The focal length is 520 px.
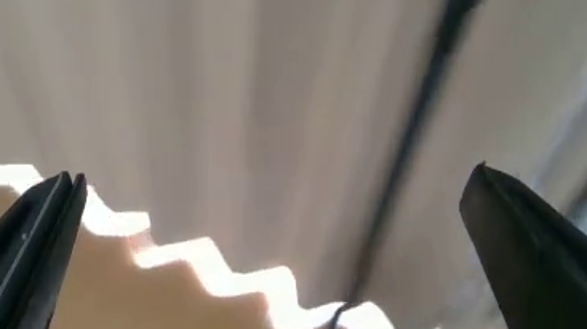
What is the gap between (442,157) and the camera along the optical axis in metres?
0.796

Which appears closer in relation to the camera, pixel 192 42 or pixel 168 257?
pixel 192 42

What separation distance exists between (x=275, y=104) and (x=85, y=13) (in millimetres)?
362

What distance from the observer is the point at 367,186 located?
2.869ft

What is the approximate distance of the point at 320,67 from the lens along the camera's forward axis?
2.568 feet

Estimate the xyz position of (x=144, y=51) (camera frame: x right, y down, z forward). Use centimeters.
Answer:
(-25.4, -19.1, 87.9)

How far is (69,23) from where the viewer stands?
0.895 metres

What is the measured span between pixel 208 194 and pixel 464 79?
1.780 ft

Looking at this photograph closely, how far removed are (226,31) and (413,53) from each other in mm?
280

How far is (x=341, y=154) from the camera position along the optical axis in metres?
0.863

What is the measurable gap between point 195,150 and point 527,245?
0.879 metres

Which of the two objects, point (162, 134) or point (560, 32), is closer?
point (560, 32)

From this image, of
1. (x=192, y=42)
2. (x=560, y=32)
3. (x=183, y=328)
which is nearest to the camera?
(x=560, y=32)

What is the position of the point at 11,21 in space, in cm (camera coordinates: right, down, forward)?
(-52.1, -26.6, 93.0)

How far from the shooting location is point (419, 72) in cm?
71.8

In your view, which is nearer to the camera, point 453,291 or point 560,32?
point 560,32

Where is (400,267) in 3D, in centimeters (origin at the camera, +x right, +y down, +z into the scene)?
(19.4, 19.3, 97.9)

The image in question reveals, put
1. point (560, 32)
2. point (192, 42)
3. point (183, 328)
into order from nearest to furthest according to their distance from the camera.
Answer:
1. point (560, 32)
2. point (192, 42)
3. point (183, 328)

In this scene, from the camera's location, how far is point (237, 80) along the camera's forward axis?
2.782 ft

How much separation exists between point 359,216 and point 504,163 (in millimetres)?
262

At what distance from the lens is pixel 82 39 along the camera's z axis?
908 mm

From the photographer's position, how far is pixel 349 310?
1123 millimetres

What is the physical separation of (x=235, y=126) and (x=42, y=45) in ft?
1.314
